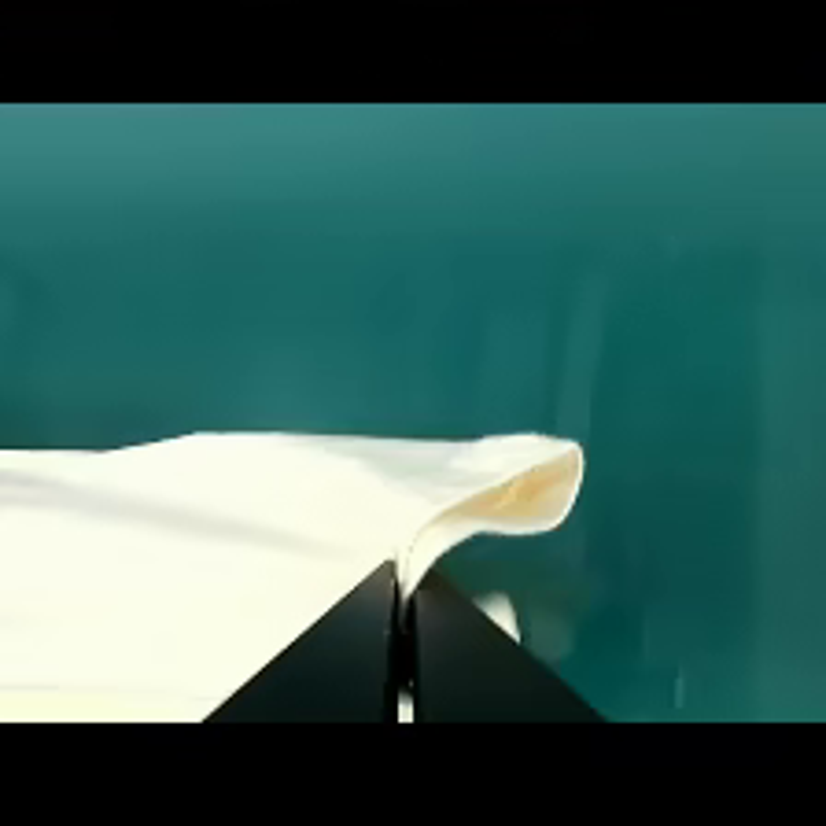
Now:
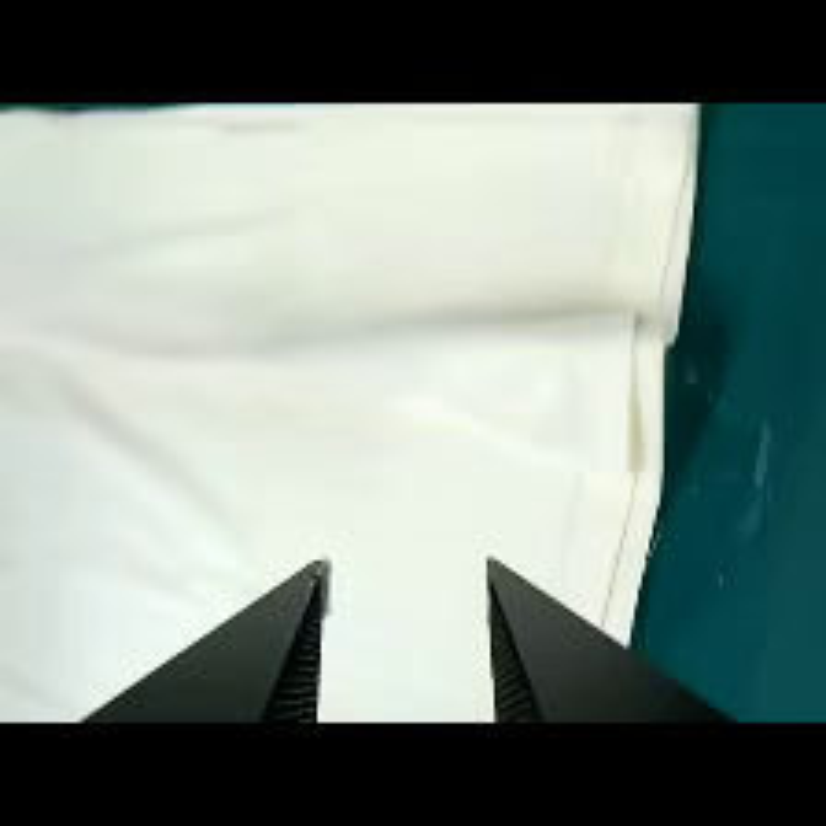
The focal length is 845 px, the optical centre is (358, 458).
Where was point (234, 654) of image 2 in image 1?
on the gripper
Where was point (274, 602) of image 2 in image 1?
on the gripper
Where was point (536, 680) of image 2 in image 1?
on the gripper
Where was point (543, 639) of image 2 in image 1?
on the gripper
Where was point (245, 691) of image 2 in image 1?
on the gripper
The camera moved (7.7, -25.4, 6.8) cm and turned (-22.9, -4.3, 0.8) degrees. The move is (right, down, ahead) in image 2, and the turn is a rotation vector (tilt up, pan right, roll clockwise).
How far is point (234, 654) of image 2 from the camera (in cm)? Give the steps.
In image 1: it moves with the camera, so can't triangulate
Depth ≈ 12.1 cm
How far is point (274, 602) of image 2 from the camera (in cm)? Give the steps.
In image 1: it moves with the camera, so can't triangulate
Depth ≈ 14.3 cm
